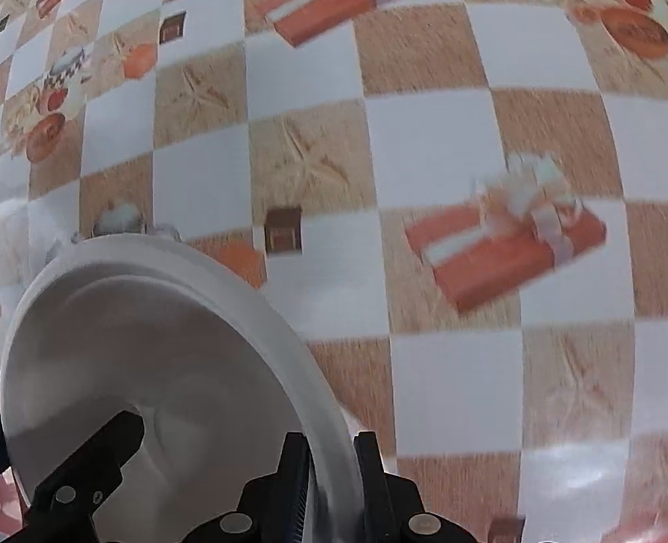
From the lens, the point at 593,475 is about 17.2 cm away.
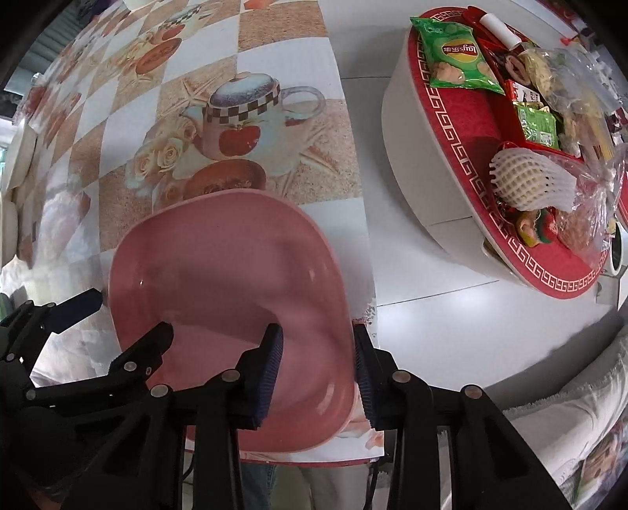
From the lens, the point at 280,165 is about 11.9 cm away.
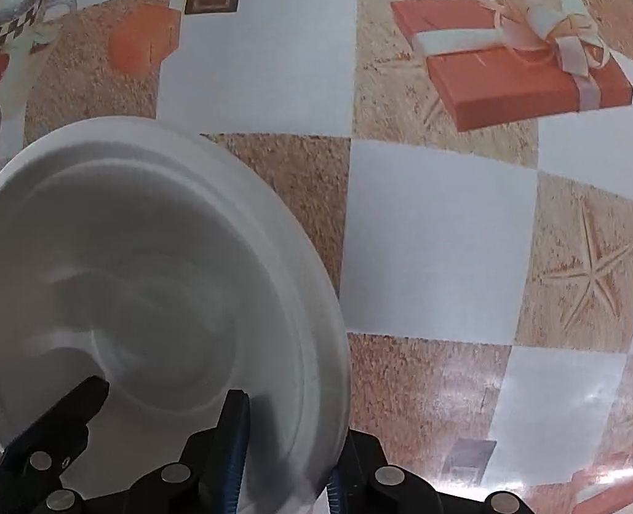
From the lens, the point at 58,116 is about 13.8 cm away.
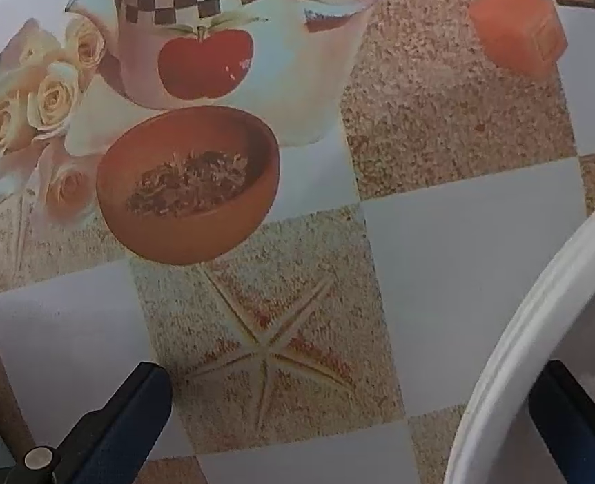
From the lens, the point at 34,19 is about 10.1 cm away.
